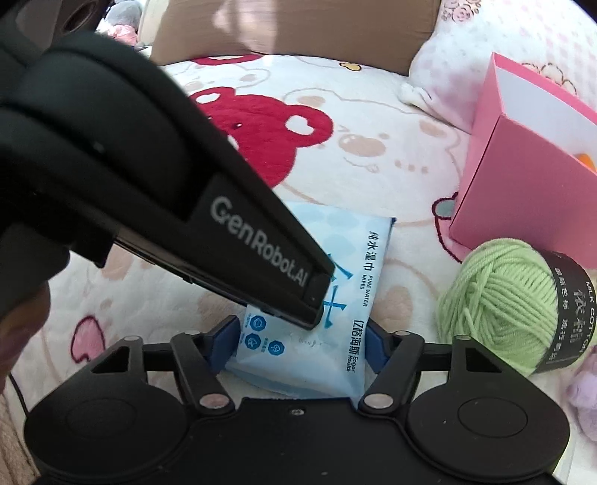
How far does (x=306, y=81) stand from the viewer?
0.345 metres

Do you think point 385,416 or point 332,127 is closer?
point 385,416

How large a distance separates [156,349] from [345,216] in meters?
0.115

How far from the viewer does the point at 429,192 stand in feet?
0.714

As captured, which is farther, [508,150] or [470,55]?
[470,55]

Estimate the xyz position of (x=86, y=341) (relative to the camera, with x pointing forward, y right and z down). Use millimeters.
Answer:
(141, -142, 58)

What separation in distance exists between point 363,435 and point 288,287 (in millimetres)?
37

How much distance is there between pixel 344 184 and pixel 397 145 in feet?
0.293

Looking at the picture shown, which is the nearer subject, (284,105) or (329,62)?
(284,105)

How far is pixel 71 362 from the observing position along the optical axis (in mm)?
130

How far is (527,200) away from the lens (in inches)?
4.72

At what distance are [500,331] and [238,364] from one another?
0.119 metres

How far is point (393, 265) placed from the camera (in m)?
0.177

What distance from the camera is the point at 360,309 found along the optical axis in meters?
0.123

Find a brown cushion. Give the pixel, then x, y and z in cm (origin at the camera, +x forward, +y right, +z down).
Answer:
(298,33), at (36.9, 0.5, -39.1)

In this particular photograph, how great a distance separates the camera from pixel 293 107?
0.304 m

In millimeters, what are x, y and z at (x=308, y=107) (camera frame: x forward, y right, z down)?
(303, 15, -182)

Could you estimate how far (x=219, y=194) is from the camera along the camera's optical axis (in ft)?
0.131
